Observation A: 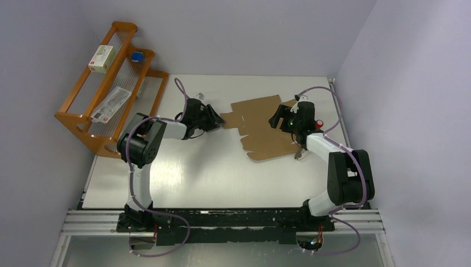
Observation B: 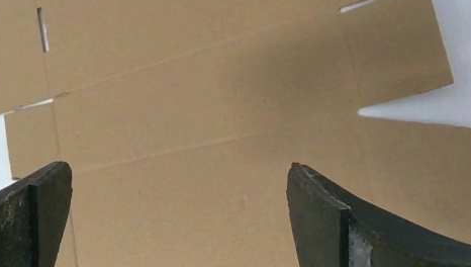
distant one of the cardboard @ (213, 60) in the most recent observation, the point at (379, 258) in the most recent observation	cardboard @ (213, 60) in the most recent observation
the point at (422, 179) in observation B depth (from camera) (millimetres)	197
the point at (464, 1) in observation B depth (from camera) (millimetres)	193
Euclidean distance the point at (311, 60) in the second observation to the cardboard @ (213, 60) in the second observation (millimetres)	50
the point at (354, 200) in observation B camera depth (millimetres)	111
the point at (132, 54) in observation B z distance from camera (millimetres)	245
